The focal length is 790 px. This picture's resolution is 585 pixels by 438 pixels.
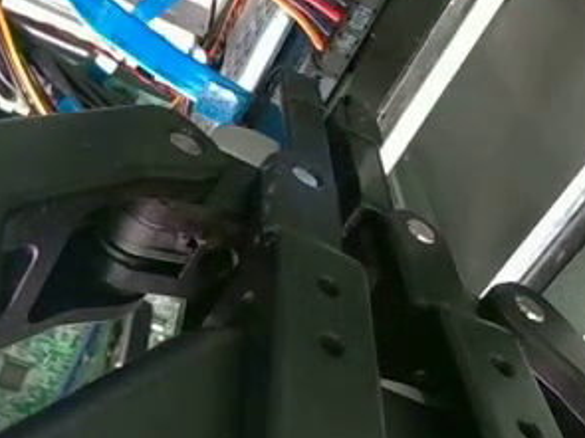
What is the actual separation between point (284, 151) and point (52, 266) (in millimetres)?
45

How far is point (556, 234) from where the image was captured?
0.639 ft

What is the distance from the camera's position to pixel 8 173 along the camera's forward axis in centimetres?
8.9

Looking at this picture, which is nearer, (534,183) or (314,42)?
(314,42)

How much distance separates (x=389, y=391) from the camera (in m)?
0.098

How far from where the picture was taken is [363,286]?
0.324ft

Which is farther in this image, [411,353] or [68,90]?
[68,90]

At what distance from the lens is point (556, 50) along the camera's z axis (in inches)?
10.05

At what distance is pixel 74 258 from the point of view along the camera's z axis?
107 millimetres

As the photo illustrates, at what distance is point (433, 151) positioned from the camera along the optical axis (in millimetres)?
326

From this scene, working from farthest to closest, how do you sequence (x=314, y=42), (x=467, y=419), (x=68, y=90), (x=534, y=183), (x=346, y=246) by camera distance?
(x=68, y=90) → (x=534, y=183) → (x=314, y=42) → (x=346, y=246) → (x=467, y=419)

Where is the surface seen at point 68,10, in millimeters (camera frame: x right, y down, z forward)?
(-95, -88, 325)

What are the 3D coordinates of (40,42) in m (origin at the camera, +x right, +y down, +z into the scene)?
(-0.090, -0.063, 0.274)

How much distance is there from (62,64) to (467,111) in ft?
0.507

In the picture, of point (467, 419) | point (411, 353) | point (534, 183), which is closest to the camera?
point (467, 419)

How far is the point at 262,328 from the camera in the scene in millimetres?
87

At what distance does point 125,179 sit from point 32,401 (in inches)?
14.58

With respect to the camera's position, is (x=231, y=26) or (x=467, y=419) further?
(x=231, y=26)

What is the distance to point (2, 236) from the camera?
8.2 centimetres

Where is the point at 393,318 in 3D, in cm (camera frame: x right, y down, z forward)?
(1.5, 1.4, 11.7)

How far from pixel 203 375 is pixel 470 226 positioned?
0.198 m

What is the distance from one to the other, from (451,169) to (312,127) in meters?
0.170

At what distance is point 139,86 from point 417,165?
0.397ft
